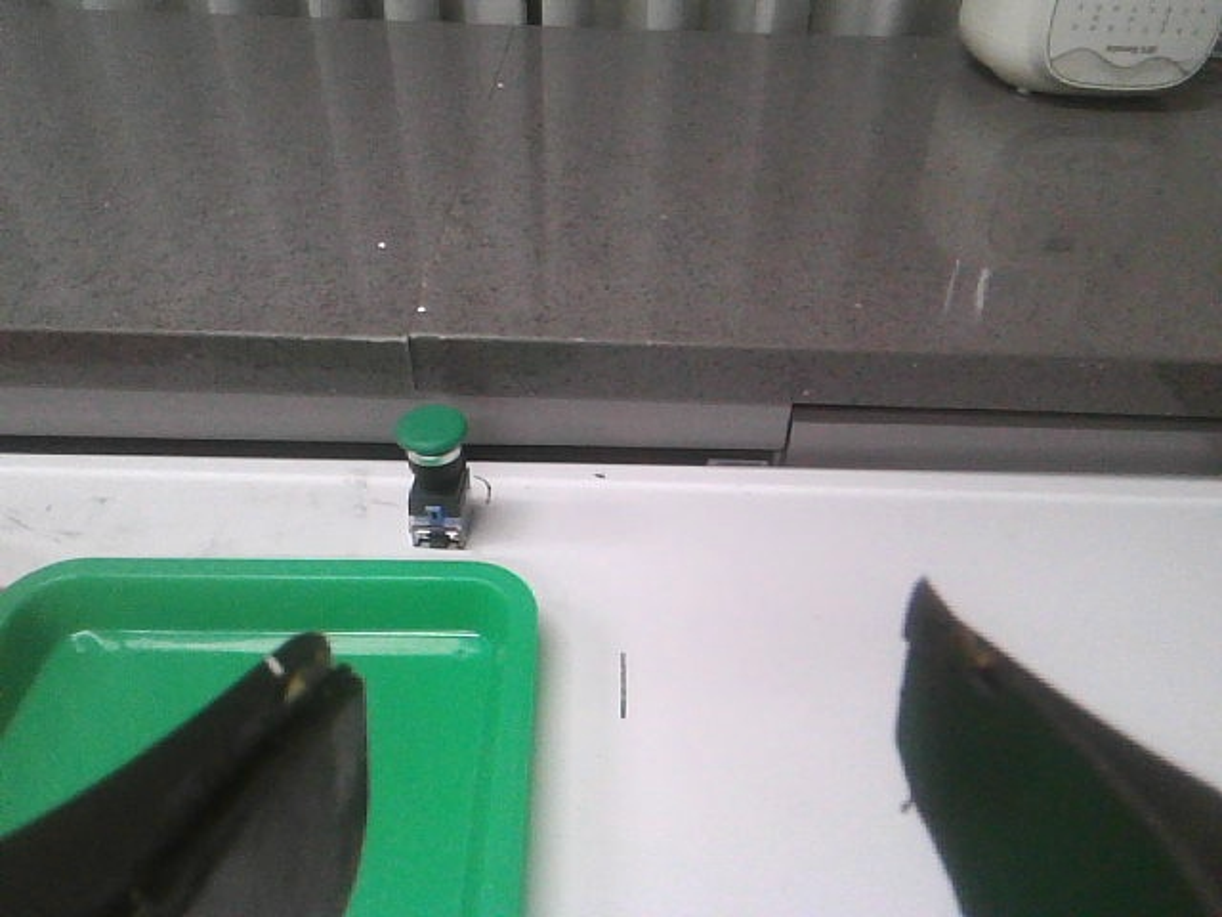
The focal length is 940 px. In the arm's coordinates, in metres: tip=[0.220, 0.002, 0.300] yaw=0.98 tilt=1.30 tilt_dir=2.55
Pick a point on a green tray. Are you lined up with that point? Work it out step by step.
Green tray: at (117, 648)
Spot straight below the gripper: below the image
Gap right in the image: about -0.251 m
Gap up in the image: about 0.242 m
Image right, in the arm's axes = (cos(yaw), sin(yaw)) = (cos(0.98), sin(0.98)) = (0.557, 0.830)
Image up, in the arm's axes = (-sin(yaw), cos(yaw)) = (-0.830, 0.557)
Move = gap right * image right + gap up * image up = -0.251 * (0.557, 0.830) + 0.242 * (-0.830, 0.557) = (-0.341, -0.074) m
New position = tip + move = (0.220, 0.002) + (-0.341, -0.074) = (-0.121, -0.072) m
Length of the move = sqrt((-0.341)^2 + (-0.074)^2) = 0.349 m
Lined up (within 0.02 m)? 0.349 >= 0.02, so no
